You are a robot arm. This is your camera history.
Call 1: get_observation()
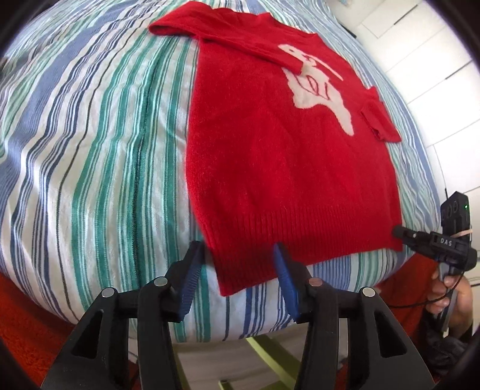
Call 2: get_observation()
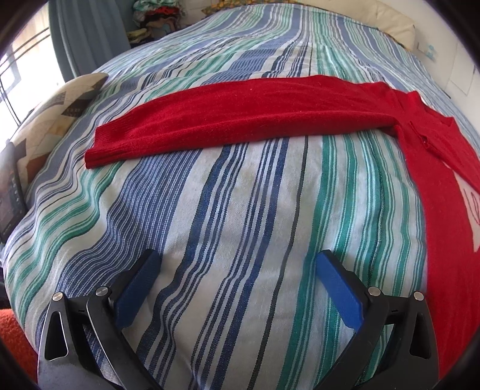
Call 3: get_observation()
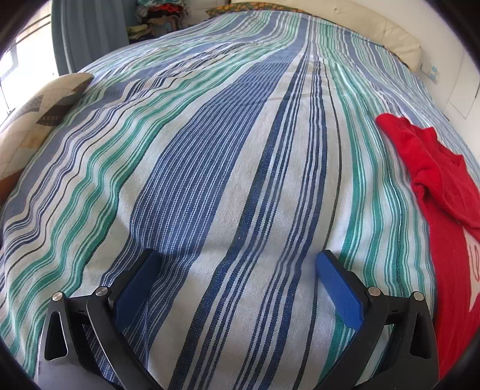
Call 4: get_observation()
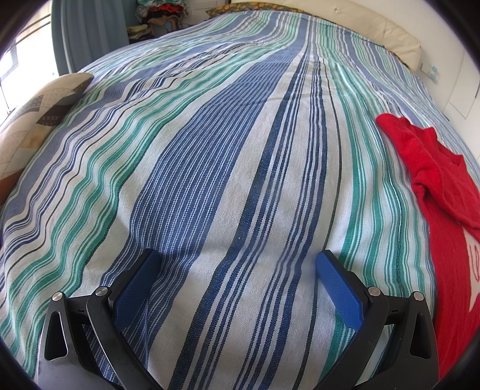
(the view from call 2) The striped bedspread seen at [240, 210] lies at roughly 10 cm from the camera.
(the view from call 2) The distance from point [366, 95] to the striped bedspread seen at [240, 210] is 23 cm.
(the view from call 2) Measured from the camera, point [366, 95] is 17 cm away.
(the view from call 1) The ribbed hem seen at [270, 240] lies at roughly 13 cm from the camera.
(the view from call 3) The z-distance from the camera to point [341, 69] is 33 cm.
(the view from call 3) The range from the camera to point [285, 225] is 10 cm.
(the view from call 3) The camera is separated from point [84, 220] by 9 cm.
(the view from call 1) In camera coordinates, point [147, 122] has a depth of 12 cm.
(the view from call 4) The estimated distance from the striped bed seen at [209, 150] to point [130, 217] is 7 cm.
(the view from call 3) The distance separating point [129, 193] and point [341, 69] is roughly 51 cm.
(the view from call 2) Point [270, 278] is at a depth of 8 cm.
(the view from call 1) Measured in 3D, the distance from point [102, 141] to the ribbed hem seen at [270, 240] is 14 cm.
